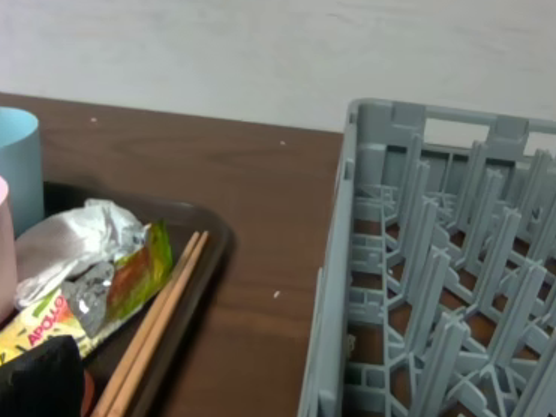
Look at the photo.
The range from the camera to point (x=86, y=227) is 0.367 meters.
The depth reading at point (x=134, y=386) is 0.275 meters.
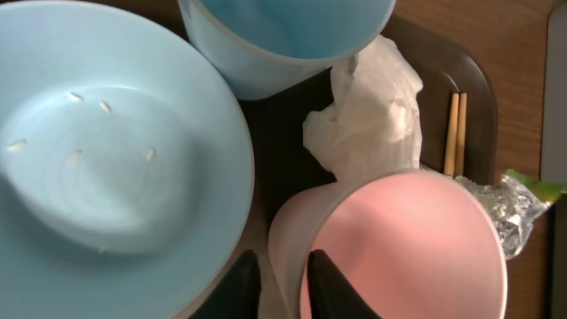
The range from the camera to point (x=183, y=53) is 0.118 meters.
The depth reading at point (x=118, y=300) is 0.115 meters.
